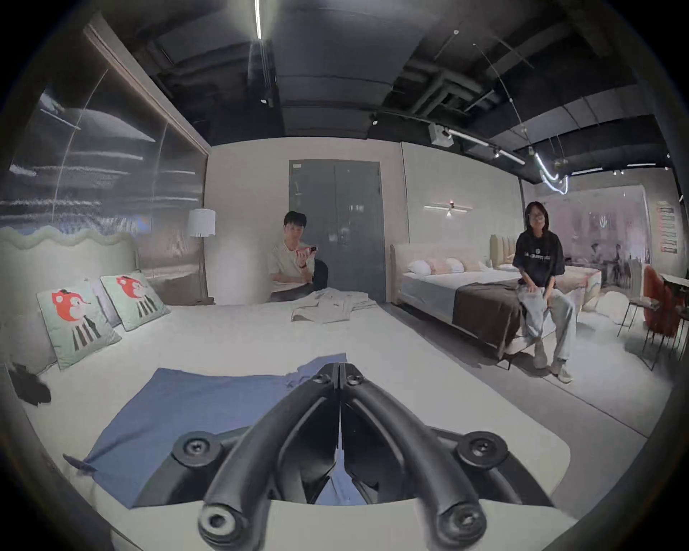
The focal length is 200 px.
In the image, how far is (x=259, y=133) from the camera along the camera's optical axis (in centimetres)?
259.1

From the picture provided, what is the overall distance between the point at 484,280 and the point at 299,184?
9.152ft

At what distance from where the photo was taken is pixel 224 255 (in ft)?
8.809

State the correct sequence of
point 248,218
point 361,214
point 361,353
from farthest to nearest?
1. point 361,214
2. point 248,218
3. point 361,353

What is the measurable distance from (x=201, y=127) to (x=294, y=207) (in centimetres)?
247.0

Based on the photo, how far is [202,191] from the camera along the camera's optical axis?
2505mm

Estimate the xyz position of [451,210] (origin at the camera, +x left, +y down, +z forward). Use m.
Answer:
(-1.980, -1.223, 3.307)

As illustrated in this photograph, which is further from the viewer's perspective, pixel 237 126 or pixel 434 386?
pixel 237 126

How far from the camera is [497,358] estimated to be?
1.263m

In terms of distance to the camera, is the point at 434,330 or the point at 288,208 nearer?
the point at 434,330

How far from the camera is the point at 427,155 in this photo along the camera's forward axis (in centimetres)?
312.7

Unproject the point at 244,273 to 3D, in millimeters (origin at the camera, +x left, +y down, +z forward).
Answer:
(1470, -47, 2770)

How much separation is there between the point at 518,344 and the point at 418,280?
147.2 cm

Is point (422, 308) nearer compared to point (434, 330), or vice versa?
point (434, 330)

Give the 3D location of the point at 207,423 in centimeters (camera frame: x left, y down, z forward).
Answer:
(28.5, 30.7, 28.7)

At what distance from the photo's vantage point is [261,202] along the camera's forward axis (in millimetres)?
2733

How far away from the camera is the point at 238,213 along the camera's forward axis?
8.789 feet

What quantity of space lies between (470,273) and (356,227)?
1.854 m

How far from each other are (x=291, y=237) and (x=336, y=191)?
1.595m

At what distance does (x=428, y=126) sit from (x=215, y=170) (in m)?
3.969

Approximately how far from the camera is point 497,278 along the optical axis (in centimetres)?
195.8

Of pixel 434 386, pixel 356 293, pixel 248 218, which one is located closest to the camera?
pixel 434 386

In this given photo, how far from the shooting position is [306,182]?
9.301 ft
